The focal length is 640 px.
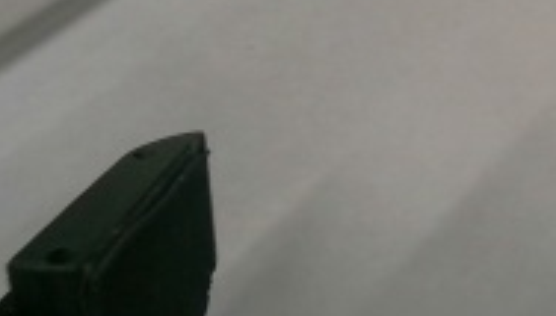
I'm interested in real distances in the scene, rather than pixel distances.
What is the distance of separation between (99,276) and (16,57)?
3.96 inches

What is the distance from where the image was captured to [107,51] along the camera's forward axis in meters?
0.15

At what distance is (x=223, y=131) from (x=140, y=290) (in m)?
0.07

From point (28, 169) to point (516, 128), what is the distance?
0.333 ft

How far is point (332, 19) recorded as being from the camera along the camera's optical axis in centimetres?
14.9

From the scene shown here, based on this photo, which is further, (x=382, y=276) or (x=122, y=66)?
(x=122, y=66)

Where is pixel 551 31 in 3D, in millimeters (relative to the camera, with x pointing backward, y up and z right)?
(-141, 30, 64)

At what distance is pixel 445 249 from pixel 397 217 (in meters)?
0.01

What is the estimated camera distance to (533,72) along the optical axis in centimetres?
13.7

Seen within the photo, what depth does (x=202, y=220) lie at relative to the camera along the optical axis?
93 millimetres

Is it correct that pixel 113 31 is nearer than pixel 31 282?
No

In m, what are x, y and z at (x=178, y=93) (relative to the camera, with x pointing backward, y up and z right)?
(-0.144, 0.014, -0.021)

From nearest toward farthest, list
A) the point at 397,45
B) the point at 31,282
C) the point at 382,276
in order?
the point at 31,282
the point at 382,276
the point at 397,45

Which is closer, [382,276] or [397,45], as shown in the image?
[382,276]

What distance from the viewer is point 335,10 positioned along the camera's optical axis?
0.15m

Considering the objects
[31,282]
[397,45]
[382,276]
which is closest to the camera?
[31,282]

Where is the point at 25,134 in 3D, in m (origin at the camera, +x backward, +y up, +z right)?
(-0.144, 0.005, -0.052)

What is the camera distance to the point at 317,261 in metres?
0.12

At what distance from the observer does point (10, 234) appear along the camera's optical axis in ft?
0.44

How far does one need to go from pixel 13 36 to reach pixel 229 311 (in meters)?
0.08

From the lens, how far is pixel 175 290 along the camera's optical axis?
8.5cm

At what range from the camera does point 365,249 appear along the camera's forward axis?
12.5 centimetres
